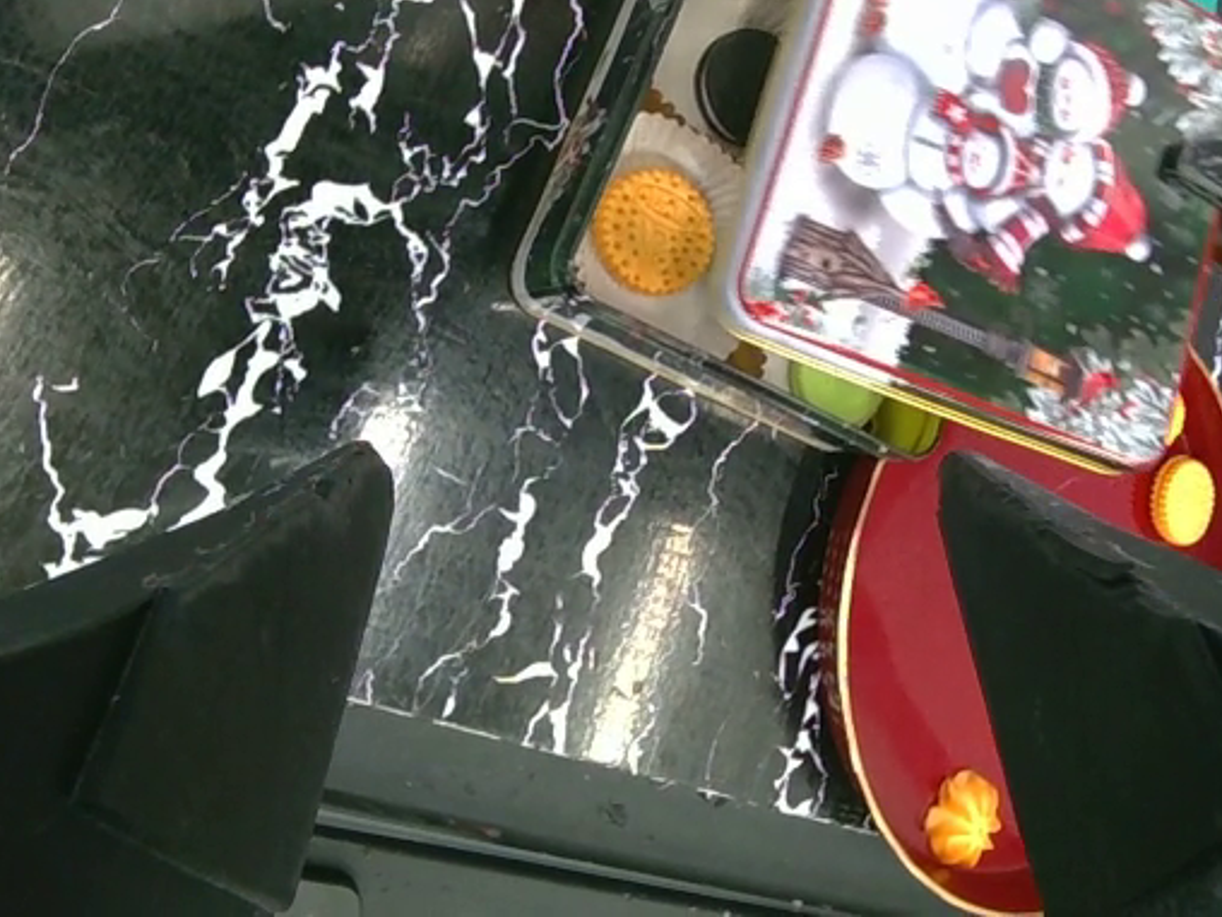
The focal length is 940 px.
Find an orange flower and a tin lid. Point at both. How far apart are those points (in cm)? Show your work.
Orange flower: pixel (963, 819), depth: about 43.7 cm
Tin lid: pixel (985, 85), depth: about 30.3 cm
Offset across the image: about 30.8 cm
Depth offset = 43.7 - 30.3 = 13.4 cm
Total distance = sqrt(offset across the image^2 + depth offset^2) = sqrt(30.8^2 + 13.4^2) = 33.6 cm
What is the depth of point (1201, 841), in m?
0.078
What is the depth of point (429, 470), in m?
0.325
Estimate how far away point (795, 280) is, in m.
0.279
